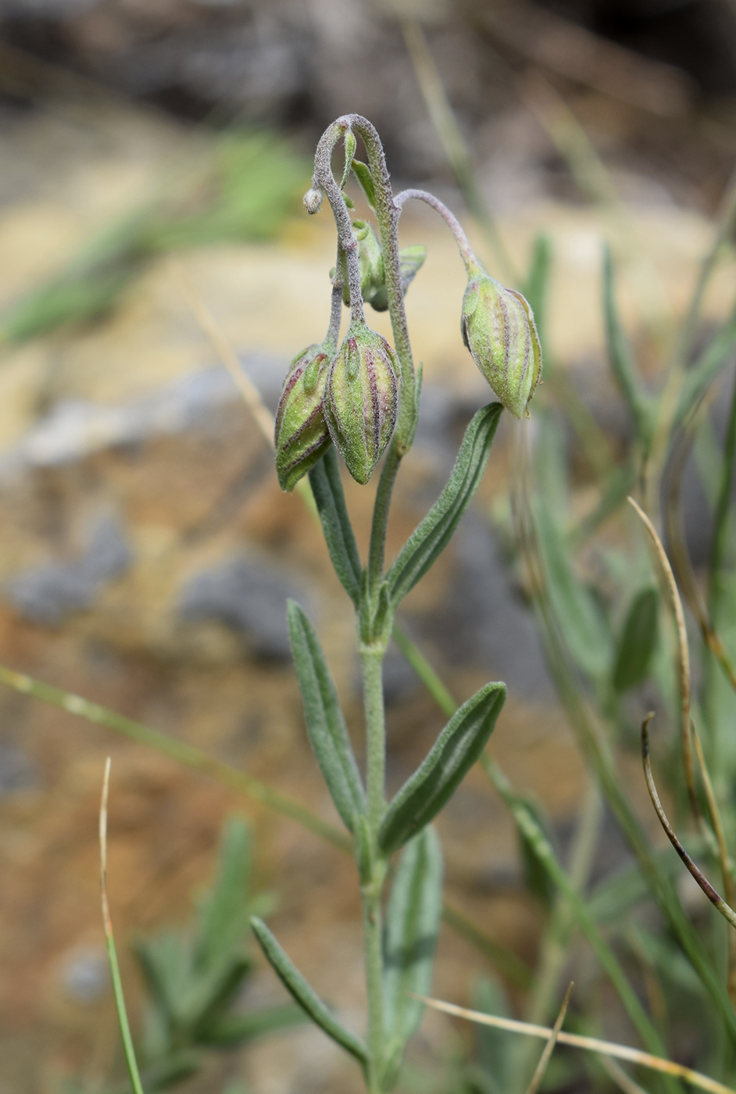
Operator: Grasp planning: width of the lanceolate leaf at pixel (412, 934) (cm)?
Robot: 0.3 cm
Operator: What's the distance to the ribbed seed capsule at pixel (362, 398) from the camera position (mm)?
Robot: 75 mm
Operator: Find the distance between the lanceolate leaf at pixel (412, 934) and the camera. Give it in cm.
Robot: 9.4 cm
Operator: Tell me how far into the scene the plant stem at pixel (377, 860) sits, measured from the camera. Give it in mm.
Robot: 85 mm
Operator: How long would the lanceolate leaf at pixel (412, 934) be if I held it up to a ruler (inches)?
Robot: 0.6 in
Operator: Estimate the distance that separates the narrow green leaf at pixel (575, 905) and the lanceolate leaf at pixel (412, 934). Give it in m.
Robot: 0.011 m
